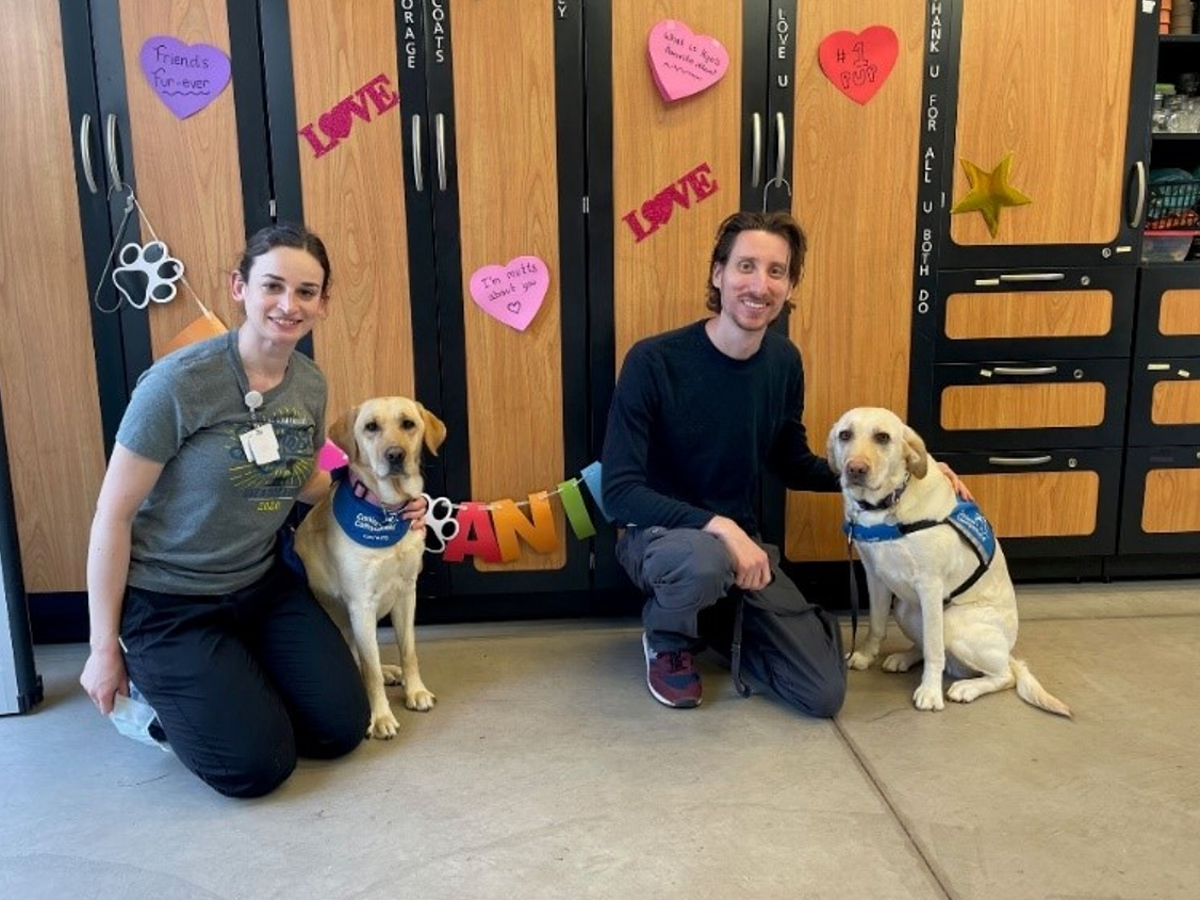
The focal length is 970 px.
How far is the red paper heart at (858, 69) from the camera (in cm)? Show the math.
Endpoints: (817, 57), (898, 57)
Real size ≈ 23.8 cm
Size in pixels = 898 − 817 = 81 px
Distance = focal length × real size ÷ size in pixels = 970 × 23.8 ÷ 81 = 285.0 cm
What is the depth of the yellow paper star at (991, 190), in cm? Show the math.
Endpoints: (997, 163), (996, 238)
Real size ≈ 22.8 cm
Size in pixels = √((997 − 996)² + (238 − 163)²) = 75 px
Distance = focal length × real size ÷ size in pixels = 970 × 22.8 ÷ 75 = 294.9 cm
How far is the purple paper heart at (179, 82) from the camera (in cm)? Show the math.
Endpoints: (142, 72), (231, 72)
Real size ≈ 24.6 cm
Size in pixels = 231 − 142 = 89 px
Distance = focal length × real size ÷ size in pixels = 970 × 24.6 ÷ 89 = 268.1 cm
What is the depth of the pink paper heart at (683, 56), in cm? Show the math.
Endpoints: (675, 20), (675, 102)
Real size ≈ 23.5 cm
Size in pixels = 102 − 20 = 82 px
Distance = focal length × real size ÷ size in pixels = 970 × 23.5 ÷ 82 = 278.0 cm
